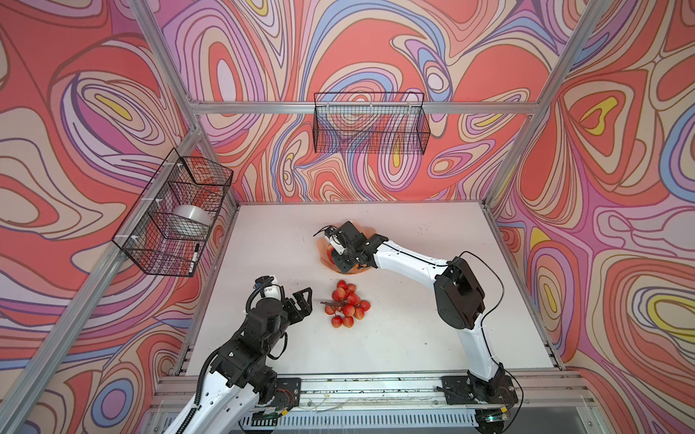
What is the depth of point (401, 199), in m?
1.27
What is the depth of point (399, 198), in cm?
127.6
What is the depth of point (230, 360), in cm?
52.7
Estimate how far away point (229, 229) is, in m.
1.20
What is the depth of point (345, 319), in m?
0.85
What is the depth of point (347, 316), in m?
0.85
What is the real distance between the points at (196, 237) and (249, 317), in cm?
35.1
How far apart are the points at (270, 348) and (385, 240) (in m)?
0.37
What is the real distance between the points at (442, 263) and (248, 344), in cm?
44.5
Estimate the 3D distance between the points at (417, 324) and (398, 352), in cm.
11.2
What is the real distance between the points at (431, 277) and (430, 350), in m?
0.40
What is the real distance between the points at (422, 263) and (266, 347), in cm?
39.1
